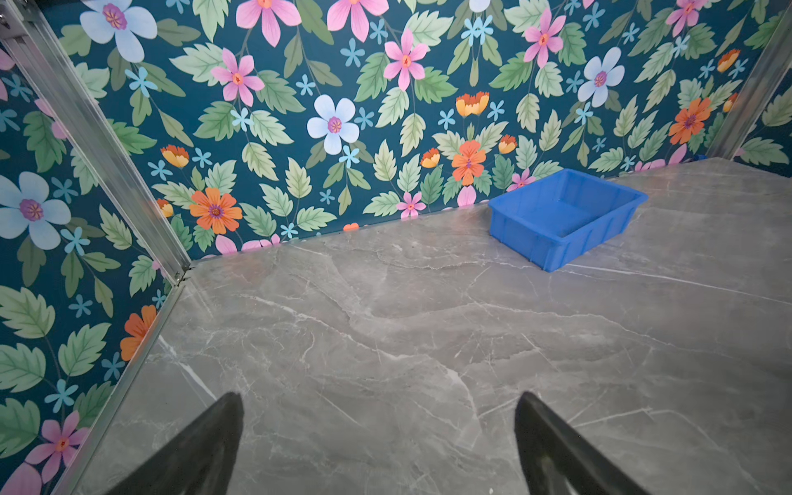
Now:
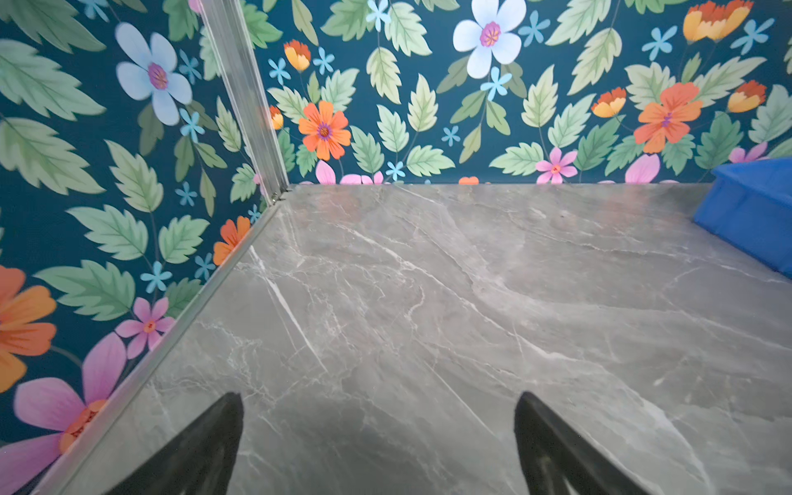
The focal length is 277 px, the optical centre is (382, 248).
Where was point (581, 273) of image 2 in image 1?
[422, 290]
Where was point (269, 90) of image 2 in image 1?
[153, 187]
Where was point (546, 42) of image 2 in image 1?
[375, 126]
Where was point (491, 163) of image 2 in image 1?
[364, 211]
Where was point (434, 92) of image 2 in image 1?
[304, 168]
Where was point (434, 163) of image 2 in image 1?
[319, 218]
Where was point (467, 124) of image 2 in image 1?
[337, 187]
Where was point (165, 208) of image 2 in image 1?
[60, 326]
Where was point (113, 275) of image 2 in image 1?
[14, 409]
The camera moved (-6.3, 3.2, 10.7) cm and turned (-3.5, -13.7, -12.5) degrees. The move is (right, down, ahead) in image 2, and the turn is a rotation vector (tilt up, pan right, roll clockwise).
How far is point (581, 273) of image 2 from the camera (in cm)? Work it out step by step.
In image 1: (422, 290)
Lens distortion: small
With the camera's turn undone = (422, 290) rotated by (3.5, 13.7, 12.5) degrees = (483, 290)
Disparity in x = 483 - 581 = -98 px
Pixels from centre = 483 - 382 = 101 px
Depth = (focal length · move right - pixels from centre · move ahead) / disparity = (277 · (-6.3) - 101 · 10.7) / (-98) = (-1745.1 - 1080.7) / (-98) = -2825.8 / (-98) = 28.8 cm
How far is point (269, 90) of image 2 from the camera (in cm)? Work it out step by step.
In image 1: (153, 187)
Lens distortion: small, but non-square pixels can throw off triangulation
Estimated depth ≈ 44.3 cm
